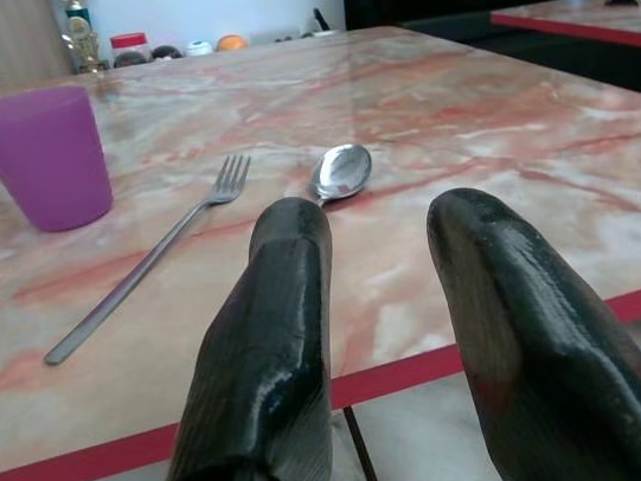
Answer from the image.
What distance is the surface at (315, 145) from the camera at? 41.5 cm.
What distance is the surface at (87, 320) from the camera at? 23.9 cm.
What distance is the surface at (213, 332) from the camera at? 6.9 cm.
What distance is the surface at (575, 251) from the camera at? 23.8 cm.
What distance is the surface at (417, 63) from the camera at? 65.0 cm.
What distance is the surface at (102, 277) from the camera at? 27.4 cm.
